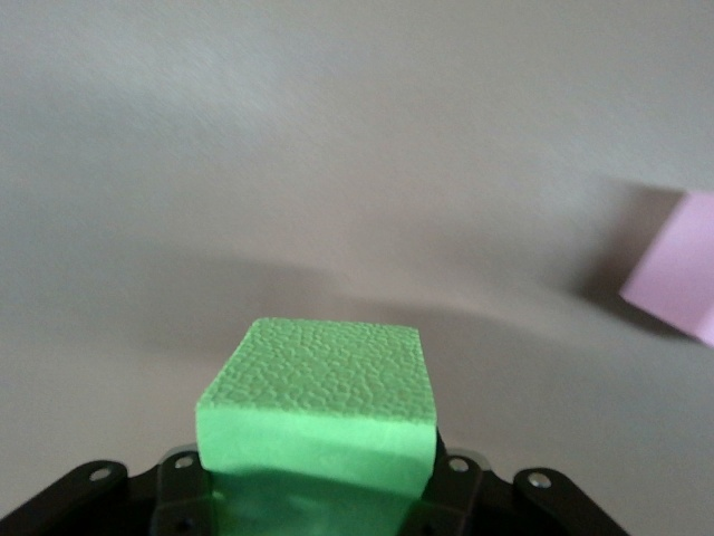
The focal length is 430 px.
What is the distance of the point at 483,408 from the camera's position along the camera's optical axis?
0.251 metres

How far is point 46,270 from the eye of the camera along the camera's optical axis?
252 mm

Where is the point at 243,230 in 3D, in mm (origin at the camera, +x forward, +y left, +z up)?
(237, 64, 23)

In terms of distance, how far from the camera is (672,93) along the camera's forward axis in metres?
0.204

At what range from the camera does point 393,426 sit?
101 mm

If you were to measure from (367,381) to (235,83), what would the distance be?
0.573 ft

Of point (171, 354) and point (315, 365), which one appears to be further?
point (171, 354)

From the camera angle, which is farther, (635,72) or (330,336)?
(635,72)

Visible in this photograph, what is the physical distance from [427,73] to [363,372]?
157 millimetres

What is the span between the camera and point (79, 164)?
0.773 ft

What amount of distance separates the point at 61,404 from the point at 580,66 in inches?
13.96

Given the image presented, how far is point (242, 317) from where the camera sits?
249 millimetres

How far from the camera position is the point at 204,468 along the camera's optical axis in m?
0.110

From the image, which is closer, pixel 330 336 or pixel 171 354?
pixel 330 336

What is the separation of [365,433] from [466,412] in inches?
6.61

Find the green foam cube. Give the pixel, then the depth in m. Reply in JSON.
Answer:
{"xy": [321, 399], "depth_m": 0.108}

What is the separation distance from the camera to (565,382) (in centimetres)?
24.3

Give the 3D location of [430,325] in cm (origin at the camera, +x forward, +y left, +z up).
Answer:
(24.2, -3.9, -2.9)
